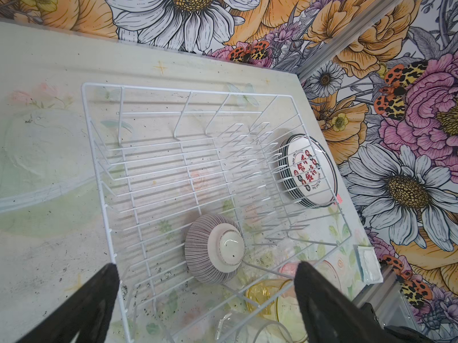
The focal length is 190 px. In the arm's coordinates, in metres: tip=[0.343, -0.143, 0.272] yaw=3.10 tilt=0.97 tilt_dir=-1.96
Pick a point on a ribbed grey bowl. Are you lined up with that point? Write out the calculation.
Ribbed grey bowl: pixel (213, 248)
Going straight down, the gripper lands at: (135, 265)
Offset right in the image ≈ 0.105 m
Offset up in the image ≈ 0.021 m
Image right, in the arm's axes = (cos(yaw), sin(yaw)) = (cos(3.10), sin(3.10)) = (-0.999, 0.042)
Image up, in the arm's axes = (-sin(yaw), cos(yaw)) = (-0.042, -0.999)
Move = offset right × image right + offset up × image up = 0.105 × (-0.999, 0.042) + 0.021 × (-0.042, -0.999) = (-0.106, -0.017) m
Goal = tip + move = (0.343, -0.143) + (-0.106, -0.017) = (0.237, -0.160) m
Distance to move = √((-0.106)² + (-0.017)²) = 0.107 m
Lined up (within 0.02 m)? 0.107 ≥ 0.02, so no
